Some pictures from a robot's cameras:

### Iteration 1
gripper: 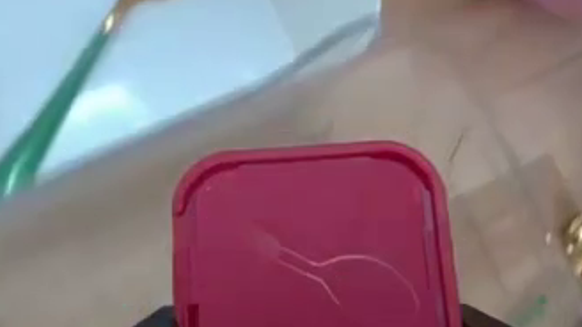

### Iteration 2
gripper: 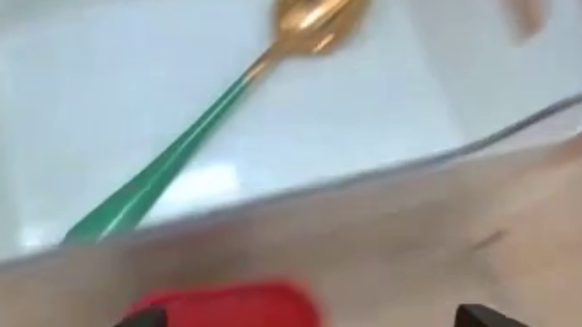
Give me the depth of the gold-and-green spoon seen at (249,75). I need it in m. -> ~0.237 m
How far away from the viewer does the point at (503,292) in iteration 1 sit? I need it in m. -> ~0.304 m
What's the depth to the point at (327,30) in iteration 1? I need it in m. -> ~0.264 m
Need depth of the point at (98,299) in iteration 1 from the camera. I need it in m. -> ~0.249 m
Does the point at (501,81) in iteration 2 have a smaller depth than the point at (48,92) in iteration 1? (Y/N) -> Y
